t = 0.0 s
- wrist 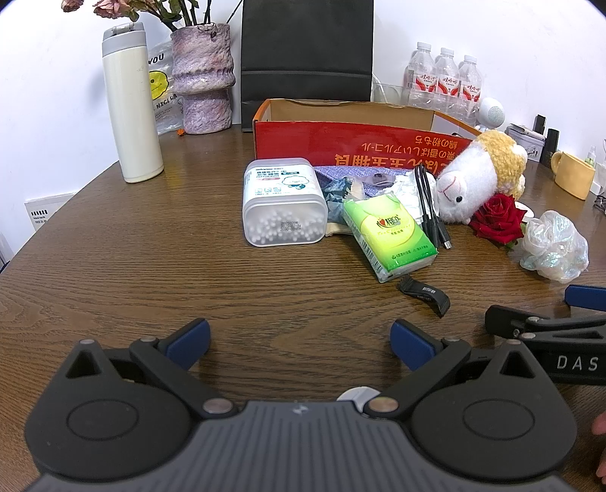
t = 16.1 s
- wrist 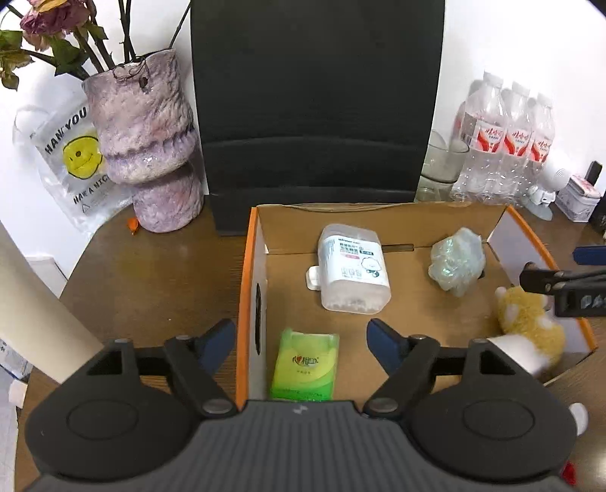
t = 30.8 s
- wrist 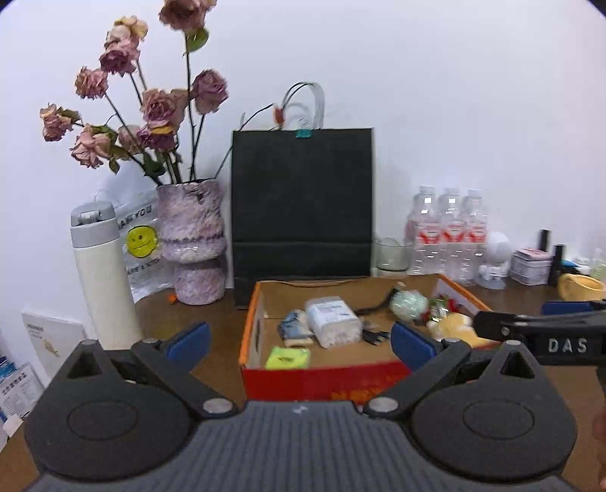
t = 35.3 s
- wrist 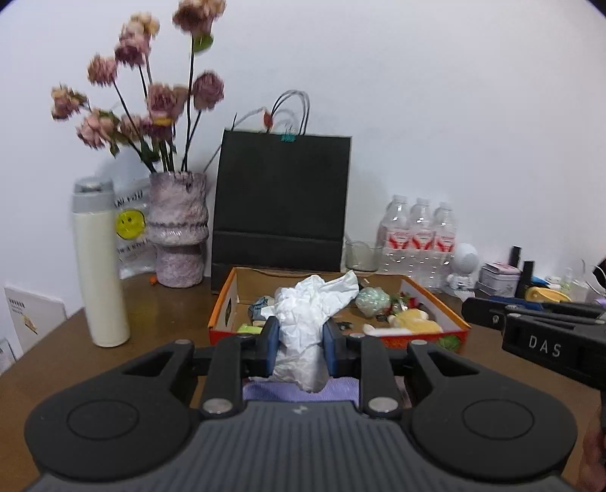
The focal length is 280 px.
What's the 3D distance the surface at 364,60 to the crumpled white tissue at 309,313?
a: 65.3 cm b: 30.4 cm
a
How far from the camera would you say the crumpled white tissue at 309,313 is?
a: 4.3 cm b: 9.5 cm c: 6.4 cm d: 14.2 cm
d
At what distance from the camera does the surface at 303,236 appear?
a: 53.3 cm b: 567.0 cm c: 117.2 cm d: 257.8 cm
a
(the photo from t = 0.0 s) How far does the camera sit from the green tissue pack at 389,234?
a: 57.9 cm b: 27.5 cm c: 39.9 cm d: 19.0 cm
d
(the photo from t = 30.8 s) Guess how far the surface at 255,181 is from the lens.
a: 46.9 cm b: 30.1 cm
a
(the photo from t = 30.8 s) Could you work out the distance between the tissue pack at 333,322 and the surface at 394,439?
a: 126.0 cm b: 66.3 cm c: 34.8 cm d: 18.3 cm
c
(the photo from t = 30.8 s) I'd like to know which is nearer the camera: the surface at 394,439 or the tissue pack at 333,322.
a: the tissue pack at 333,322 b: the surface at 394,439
b
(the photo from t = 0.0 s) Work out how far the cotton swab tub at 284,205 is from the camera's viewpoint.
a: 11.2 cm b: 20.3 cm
b
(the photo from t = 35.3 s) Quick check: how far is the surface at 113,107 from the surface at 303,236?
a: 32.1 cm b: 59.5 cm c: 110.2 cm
b
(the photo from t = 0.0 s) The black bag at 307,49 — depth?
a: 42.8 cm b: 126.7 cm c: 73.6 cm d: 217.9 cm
a
